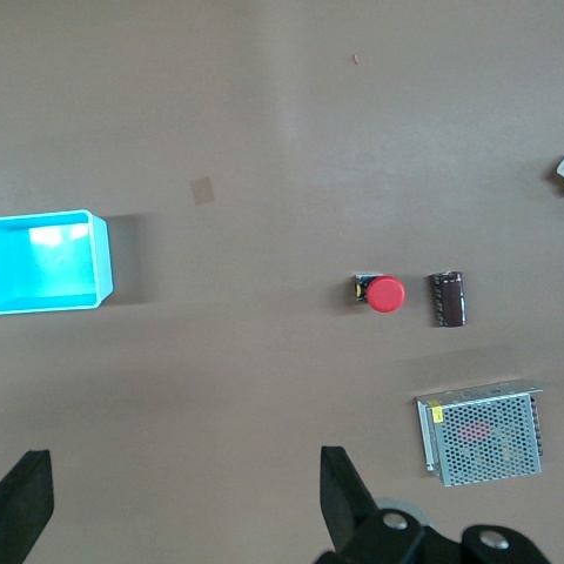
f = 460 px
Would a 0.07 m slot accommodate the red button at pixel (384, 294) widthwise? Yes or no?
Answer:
Yes
